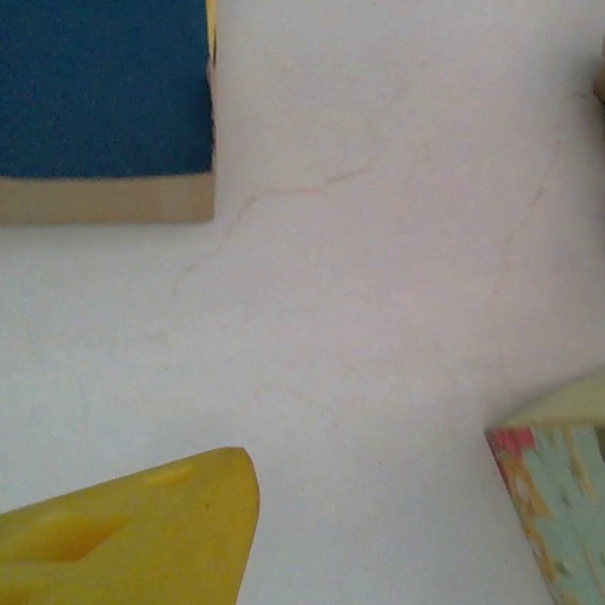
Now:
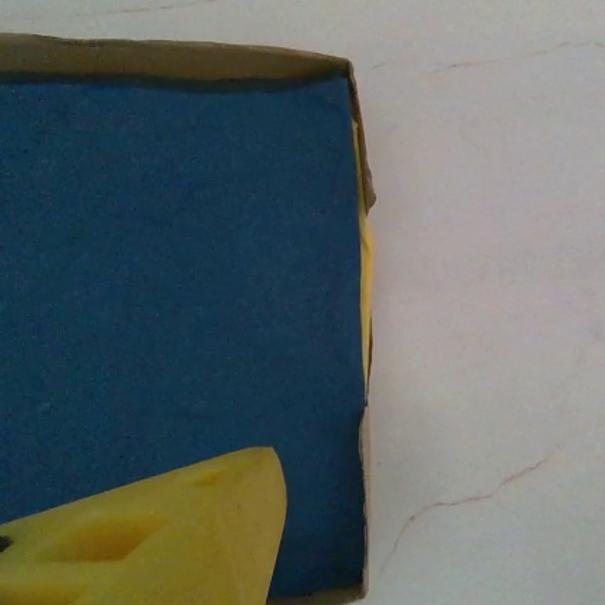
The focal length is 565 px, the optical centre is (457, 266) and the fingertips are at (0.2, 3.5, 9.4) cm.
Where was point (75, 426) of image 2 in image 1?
out of view
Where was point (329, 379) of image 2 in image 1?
[178, 49]
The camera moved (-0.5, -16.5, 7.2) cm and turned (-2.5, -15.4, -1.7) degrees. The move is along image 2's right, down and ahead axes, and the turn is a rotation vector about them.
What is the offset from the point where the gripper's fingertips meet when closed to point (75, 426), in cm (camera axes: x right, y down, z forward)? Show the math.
Same point in image 1: out of view, so can't triangulate
Depth: about 19.8 cm
Right of the camera: about -13.6 cm
Down from the camera: about 5.7 cm
From the fingertips = (right, down, depth) - fingertips = (-13.6, 5.7, 19.8) - (0.2, 3.5, 9.4) = (-13.8, 2.2, 10.4) cm
Between the fingers? no
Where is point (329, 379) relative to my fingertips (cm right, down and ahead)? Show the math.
Same point in image 1: (178, 49)
Lens distortion: small
Without the rotation = (178, 49) rotated by (2.5, 15.4, 1.7) degrees = (352, 35)
Shift in y = 35 - 379 = -344 px
Pixels from centre = 35 - 266 = -231 px
Depth = (focal length * move down - pixels from centre * move ahead) / shift = (565 * (-16.5) - (-231) * 7.2) / (-344) = (-9322.5 - (-1663.2)) / (-344) = -7659.3 / (-344) = 22.3 cm
Right of the camera = (x - centre x) * depth / focal length = (329 - 457) * 22.3 / 565 = -5.1 cm
Down from the camera = (y - centre y) * depth / focal length = (379 - 266) * 22.3 / 565 = 4.5 cm
From the fingertips = (right, down, depth) - fingertips = (-5.1, 4.5, 22.3) - (0.2, 3.5, 9.4) = (-5.3, 1.0, 12.9) cm
Between the fingers? no
